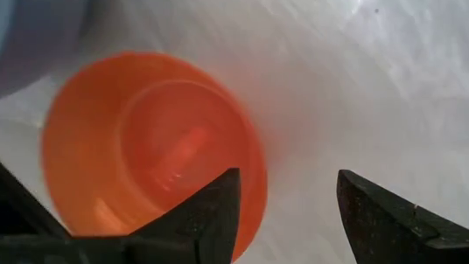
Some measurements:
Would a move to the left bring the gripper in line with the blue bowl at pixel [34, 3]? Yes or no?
yes

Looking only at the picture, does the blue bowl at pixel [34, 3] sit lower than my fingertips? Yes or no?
no

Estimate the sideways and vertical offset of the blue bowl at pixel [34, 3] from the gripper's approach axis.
left 101 mm, up 65 mm

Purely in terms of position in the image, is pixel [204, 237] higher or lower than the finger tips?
lower

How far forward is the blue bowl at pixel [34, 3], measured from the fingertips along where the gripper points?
26 mm

